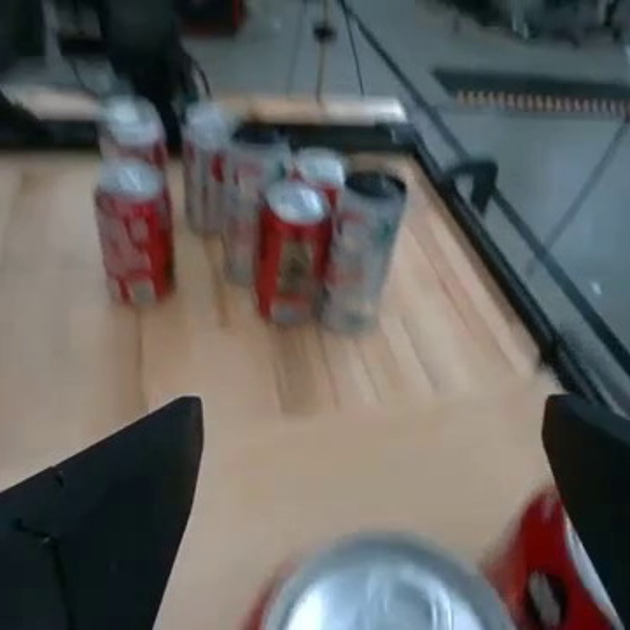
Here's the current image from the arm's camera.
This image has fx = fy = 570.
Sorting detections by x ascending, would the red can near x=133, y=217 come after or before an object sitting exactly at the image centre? before
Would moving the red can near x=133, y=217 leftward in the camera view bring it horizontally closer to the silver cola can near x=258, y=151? no
